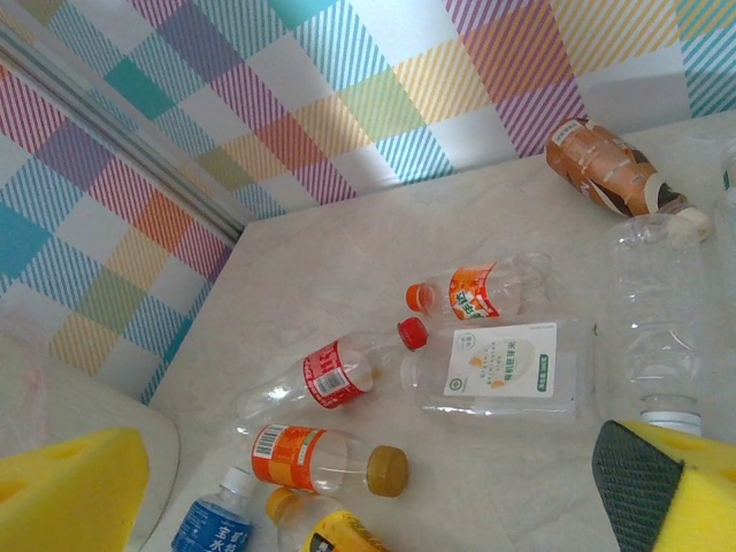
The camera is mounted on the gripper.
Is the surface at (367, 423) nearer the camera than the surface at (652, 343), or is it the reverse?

The surface at (652, 343) sits closer.

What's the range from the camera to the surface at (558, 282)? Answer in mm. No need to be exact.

Depth: 422mm.

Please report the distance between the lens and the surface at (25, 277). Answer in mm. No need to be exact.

Looks like 675mm.

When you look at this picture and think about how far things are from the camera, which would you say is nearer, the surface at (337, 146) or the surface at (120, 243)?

The surface at (337, 146), it seems.

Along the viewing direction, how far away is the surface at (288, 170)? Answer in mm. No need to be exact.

I'd say 733mm.

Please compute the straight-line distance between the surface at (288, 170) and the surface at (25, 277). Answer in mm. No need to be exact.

roughly 428mm

